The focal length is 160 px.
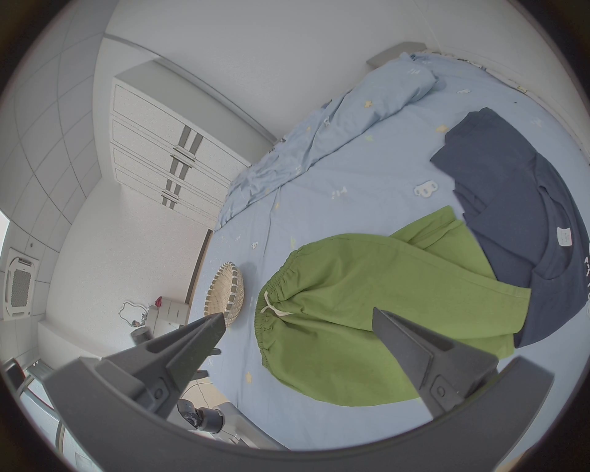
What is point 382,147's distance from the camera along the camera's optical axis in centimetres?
38.5

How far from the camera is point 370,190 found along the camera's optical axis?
36.1cm

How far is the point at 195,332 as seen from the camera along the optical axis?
0.063 meters

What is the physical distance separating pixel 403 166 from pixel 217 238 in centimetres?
122.6

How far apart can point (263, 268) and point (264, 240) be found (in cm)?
12.2

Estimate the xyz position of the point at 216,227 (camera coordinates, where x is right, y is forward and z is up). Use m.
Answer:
(-0.657, 1.266, 0.075)

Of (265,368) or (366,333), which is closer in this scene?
(366,333)

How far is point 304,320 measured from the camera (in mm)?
311

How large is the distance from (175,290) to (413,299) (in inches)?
139.25

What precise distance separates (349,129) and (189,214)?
90.49 inches

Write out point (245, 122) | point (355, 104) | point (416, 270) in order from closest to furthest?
point (416, 270)
point (355, 104)
point (245, 122)

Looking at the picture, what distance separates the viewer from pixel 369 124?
44.5 centimetres

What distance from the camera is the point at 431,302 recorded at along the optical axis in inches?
6.90

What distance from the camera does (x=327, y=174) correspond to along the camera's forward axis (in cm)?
51.2

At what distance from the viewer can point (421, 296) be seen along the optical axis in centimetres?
18.4

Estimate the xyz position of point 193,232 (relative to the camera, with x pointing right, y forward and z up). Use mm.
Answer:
(-1600, 2277, 73)

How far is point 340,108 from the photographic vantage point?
1.701 ft

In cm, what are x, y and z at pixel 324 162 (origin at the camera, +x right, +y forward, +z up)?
(11.2, 55.8, 27.9)

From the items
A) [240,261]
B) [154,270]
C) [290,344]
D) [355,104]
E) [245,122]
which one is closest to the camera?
[290,344]

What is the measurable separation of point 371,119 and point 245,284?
744 mm

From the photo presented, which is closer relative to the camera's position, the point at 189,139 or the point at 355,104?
the point at 355,104

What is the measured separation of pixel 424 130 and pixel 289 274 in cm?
52.8

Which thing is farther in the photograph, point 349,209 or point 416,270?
point 349,209
